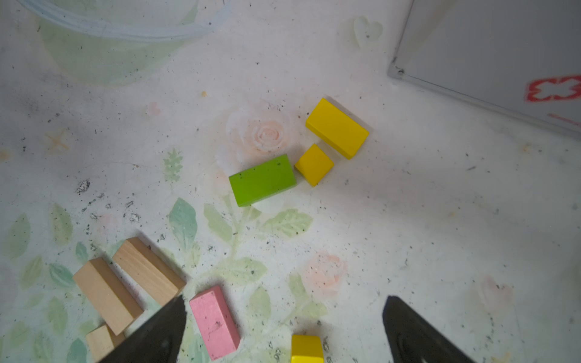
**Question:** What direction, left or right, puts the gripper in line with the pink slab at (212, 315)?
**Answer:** Left.

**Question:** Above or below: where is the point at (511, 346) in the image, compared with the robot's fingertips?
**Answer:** Below.

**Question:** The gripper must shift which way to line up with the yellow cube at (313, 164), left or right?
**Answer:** Right.

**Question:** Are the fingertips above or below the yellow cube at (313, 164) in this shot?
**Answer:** Below.

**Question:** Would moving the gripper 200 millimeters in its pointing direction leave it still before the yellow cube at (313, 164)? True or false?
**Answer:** False.

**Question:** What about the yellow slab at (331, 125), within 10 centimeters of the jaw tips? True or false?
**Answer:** False.

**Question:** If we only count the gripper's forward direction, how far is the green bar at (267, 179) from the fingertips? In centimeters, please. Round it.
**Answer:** 12 centimeters.

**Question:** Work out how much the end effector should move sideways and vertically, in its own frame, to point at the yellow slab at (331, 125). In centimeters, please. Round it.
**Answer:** 5 centimeters right; 5 centimeters up.

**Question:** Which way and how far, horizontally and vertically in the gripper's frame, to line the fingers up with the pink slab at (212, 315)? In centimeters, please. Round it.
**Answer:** 7 centimeters left; 11 centimeters down.

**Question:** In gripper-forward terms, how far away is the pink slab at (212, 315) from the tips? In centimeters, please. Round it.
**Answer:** 7 centimeters.

